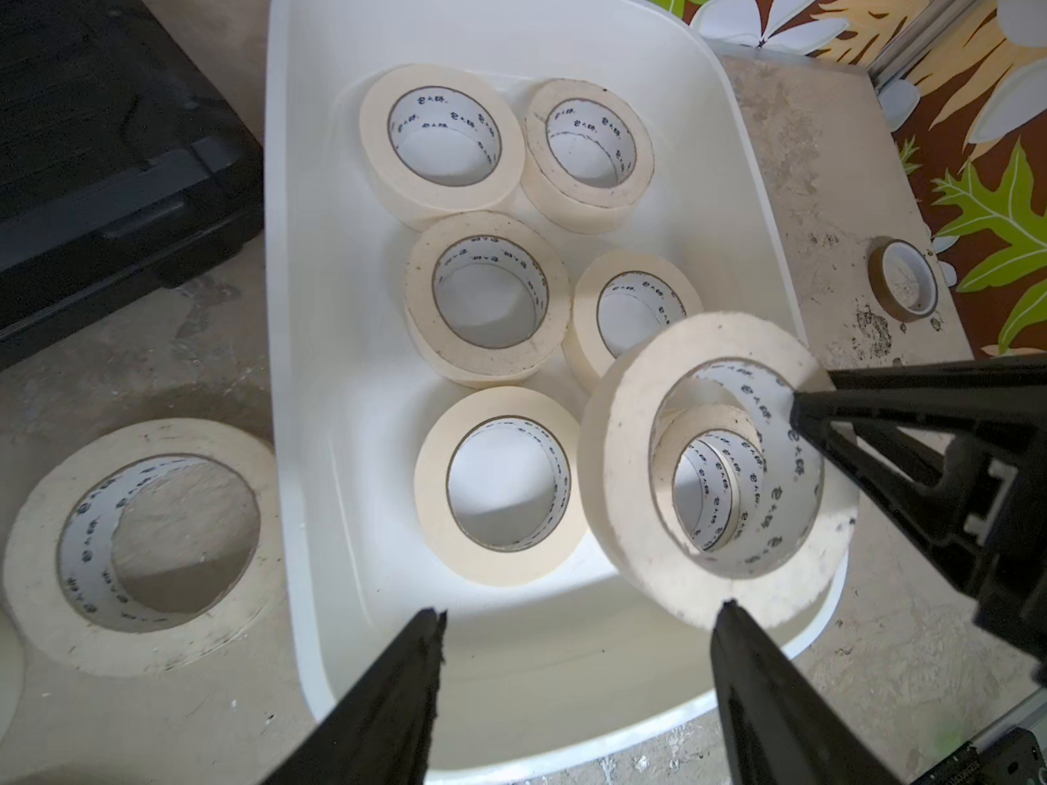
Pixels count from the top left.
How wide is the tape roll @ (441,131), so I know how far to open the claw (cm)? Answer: My estimate is 11.5cm.
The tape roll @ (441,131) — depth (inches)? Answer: The camera is 14.3in from the tape roll @ (441,131).
